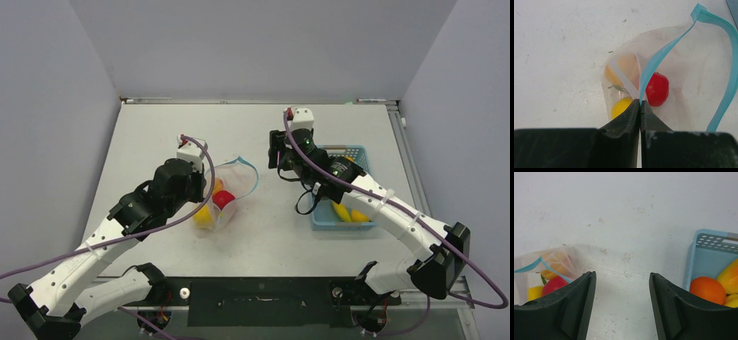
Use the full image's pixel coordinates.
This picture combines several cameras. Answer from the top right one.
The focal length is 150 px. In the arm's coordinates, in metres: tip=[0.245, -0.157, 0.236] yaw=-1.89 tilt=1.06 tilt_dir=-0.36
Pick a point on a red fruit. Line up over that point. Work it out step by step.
Red fruit: pixel (657, 89)
Spot straight below the gripper: (637, 108)
Gap right in the image ≈ 0.037 m
Gap up in the image ≈ 0.034 m
Image right, in the arm's axes = (cos(yaw), sin(yaw)) = (cos(-1.89), sin(-1.89)) = (-0.314, -0.949)
Image up, in the arm's axes = (-sin(yaw), cos(yaw)) = (0.949, -0.314)
Move = gap right * image right + gap up * image up = 0.037 * (-0.314, -0.949) + 0.034 * (0.949, -0.314) = (0.021, -0.046) m
Goal = tip + move = (0.245, -0.157) + (0.021, -0.046) = (0.266, -0.203) m
Distance to move = sqrt(0.021^2 + (-0.046)^2) = 0.051 m
Lined up already (within 0.02 m)? 0.051 >= 0.02, so no
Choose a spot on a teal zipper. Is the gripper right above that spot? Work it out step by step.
Teal zipper: pixel (733, 58)
Spot straight below the gripper: (637, 108)
Gap right in the image ≈ 0.252 m
Gap up in the image ≈ 0.131 m
Image right, in the arm's axes = (cos(yaw), sin(yaw)) = (cos(-1.89), sin(-1.89)) = (-0.314, -0.949)
Image up, in the arm's axes = (-sin(yaw), cos(yaw)) = (0.949, -0.314)
Move = gap right * image right + gap up * image up = 0.252 * (-0.314, -0.949) + 0.131 * (0.949, -0.314) = (0.045, -0.280) m
Goal = tip + move = (0.245, -0.157) + (0.045, -0.280) = (0.290, -0.437) m
Distance to move = sqrt(0.045^2 + (-0.280)^2) = 0.284 m
Lined up (within 0.02 m)? 0.284 >= 0.02, so no
